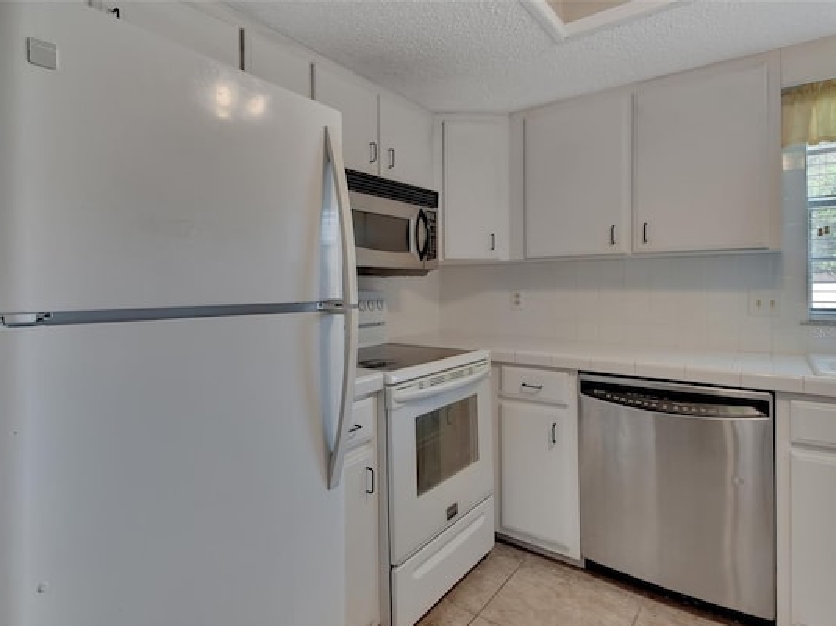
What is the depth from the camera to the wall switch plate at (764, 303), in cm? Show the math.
Opposite edges: (746, 303), (779, 303)
Real span across the view ~ 14.0 cm
Apparent span = 779 - 746 = 33 px
Focal length ~ 510 px
Distance = focal length * real span / apparent span = 510 * 14.0 / 33 = 216.4 cm
